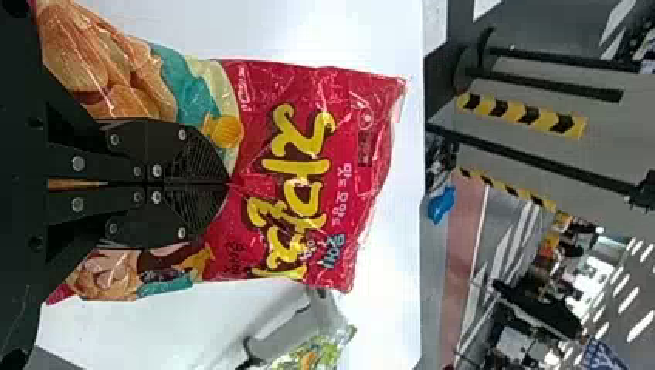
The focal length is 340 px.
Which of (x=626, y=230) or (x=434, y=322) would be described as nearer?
(x=626, y=230)

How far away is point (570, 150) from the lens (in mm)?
2034

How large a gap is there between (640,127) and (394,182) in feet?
6.648

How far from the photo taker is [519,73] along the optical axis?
8.468ft

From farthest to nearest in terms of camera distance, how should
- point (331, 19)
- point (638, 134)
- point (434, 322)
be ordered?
point (434, 322) → point (638, 134) → point (331, 19)

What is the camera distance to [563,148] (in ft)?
6.774

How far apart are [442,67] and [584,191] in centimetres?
120.3

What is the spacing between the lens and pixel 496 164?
96.87 inches

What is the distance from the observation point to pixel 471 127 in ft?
8.059

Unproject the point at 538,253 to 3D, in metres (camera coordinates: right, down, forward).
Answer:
(6.119, 2.048, 9.659)

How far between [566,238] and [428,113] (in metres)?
9.400

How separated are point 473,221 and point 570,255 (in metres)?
7.316

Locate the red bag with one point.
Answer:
(308,162)

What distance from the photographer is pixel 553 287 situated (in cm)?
1007.6

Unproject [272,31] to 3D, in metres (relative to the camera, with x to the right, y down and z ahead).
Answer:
(-0.056, -0.155, 0.338)

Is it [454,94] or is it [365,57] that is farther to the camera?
[454,94]

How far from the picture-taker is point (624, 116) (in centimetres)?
192.2

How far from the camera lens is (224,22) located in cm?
30.2
